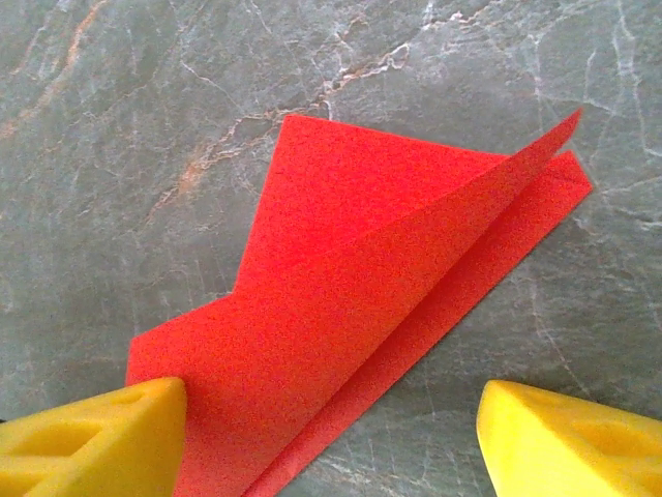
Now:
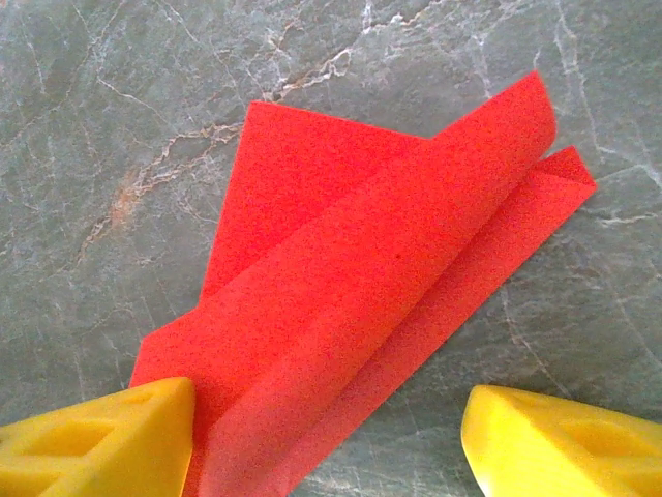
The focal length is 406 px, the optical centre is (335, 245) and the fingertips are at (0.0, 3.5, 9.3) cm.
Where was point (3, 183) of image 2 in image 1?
[92, 151]
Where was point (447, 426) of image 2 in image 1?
[463, 410]
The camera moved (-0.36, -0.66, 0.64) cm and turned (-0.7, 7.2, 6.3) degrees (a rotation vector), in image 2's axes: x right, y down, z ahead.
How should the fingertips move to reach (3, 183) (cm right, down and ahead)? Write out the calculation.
In image 1: (92, 151)
Lens distortion: small
Corrected for the turn = (92, 151) rotated by (0.7, -7.2, -6.3) degrees = (6, 170)
Parallax in y = 170 − 183 = -13 px
Pixels from centre = 170 − 245 = -75 px
Depth = (focal length × move down − pixels from centre × move ahead) ÷ parallax = (406 × (-0.66) − (-75) × 0.64) ÷ (-13) = (-267.96 − (-48)) ÷ (-13) = -219.96 ÷ (-13) = 16.9 cm
Right of the camera ≈ -14.0 cm
Down from the camera ≈ -2.6 cm
From the fingertips = (right, down, depth) − fingertips = (-14.0, -2.6, 16.9) − (0.0, 3.5, 9.3) = (-14.0, -6.1, 7.6) cm
Between the fingers? no
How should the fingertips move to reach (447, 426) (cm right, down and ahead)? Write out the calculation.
In image 1: (463, 410)
Lens distortion: small
Corrected for the turn = (463, 410) rotated by (0.7, -7.2, -6.3) degrees = (425, 387)
Parallax in y = 387 − 426 = -39 px
Pixels from centre = 387 − 245 = 142 px
Depth = (focal length × move down − pixels from centre × move ahead) ÷ parallax = (406 × (-0.66) − 142 × 0.64) ÷ (-39) = (-267.96 − 90.88) ÷ (-39) = -358.84 ÷ (-39) = 9.2 cm
Right of the camera = (x − centre x) × depth ÷ focal length = (447 − 335) × 9.2 ÷ 406 = 2.5 cm
Down from the camera = (y − centre y) × depth ÷ focal length = (426 − 245) × 9.2 ÷ 406 = 4.1 cm
From the fingertips = (right, down, depth) − fingertips = (2.5, 4.1, 9.2) − (0.0, 3.5, 9.3) = (2.5, 0.6, -0.1) cm
Between the fingers? maybe
